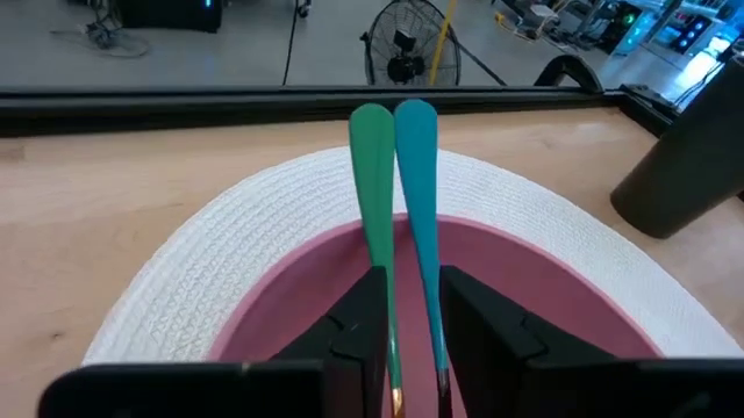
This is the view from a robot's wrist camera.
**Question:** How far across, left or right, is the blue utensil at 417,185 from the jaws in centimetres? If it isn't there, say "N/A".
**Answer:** Right: 0.4 centimeters

